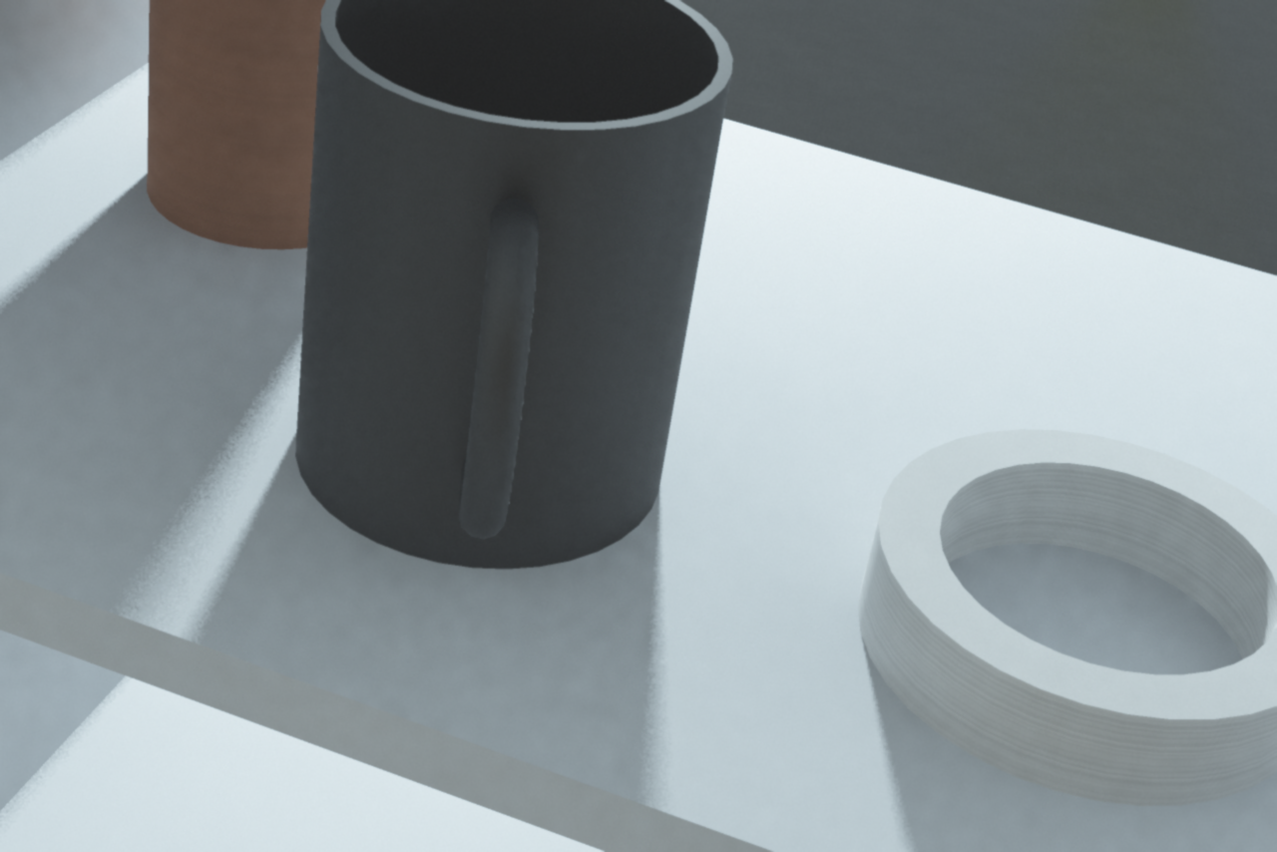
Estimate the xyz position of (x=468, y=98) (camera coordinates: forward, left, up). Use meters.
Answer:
(0.514, 0.040, 0.078)

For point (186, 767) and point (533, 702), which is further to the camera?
point (186, 767)

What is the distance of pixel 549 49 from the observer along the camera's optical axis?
50.9cm

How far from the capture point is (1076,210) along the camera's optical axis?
2691mm

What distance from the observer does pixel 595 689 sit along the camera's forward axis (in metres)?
0.46

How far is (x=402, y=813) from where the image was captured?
76.1 cm

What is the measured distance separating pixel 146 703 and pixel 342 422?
1.128 feet

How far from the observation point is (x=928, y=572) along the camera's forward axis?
46.9 cm

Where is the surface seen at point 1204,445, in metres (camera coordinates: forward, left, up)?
(0.573, -0.149, -0.005)

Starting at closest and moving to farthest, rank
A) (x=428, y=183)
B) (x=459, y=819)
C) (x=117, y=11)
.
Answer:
(x=428, y=183) → (x=117, y=11) → (x=459, y=819)

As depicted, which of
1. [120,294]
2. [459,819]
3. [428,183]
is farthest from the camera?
[459,819]

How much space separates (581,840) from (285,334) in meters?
0.18

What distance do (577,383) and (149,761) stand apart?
36.3cm

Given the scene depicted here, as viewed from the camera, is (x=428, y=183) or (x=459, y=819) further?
(x=459, y=819)

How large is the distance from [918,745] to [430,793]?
346 millimetres

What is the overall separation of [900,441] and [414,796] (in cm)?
28.9

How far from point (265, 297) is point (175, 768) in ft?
0.84

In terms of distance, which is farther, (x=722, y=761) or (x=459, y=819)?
(x=459, y=819)

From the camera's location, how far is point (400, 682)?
452 mm

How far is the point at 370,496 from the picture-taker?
485 millimetres

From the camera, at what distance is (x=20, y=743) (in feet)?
2.41

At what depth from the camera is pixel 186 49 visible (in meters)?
0.56

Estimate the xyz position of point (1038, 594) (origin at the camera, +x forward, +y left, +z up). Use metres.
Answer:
(0.509, -0.093, -0.039)
